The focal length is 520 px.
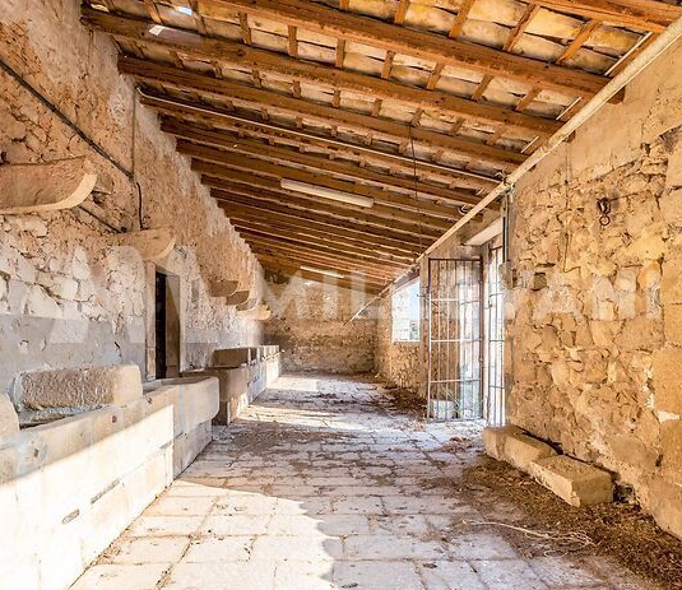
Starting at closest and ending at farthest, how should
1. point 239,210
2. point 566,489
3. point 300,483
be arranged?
point 566,489
point 300,483
point 239,210

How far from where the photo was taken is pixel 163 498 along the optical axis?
3562 mm

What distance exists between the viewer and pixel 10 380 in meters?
3.02

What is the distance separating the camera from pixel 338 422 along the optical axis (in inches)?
264

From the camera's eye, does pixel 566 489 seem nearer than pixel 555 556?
No

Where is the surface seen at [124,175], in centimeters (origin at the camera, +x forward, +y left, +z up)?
(480, 198, 110)

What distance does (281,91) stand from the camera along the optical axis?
454 cm

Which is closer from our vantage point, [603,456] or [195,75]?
[603,456]

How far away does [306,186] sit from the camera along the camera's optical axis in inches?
252

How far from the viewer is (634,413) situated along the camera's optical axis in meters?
3.06

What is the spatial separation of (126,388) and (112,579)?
42.5 inches

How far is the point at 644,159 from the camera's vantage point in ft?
9.84

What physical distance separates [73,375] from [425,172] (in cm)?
376

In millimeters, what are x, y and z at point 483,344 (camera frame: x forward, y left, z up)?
(7236, -2010, -700)

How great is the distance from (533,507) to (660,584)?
3.44ft

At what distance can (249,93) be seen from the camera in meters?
4.54

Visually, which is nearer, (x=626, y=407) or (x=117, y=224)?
(x=626, y=407)

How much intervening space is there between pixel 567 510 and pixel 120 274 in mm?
3972

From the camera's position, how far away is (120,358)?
4545mm

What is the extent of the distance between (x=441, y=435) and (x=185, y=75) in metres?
4.51

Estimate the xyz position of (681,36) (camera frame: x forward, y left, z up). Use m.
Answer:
(2.57, -1.72, 1.31)

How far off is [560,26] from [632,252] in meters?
1.38

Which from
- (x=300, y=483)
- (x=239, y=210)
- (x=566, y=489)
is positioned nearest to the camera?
(x=566, y=489)
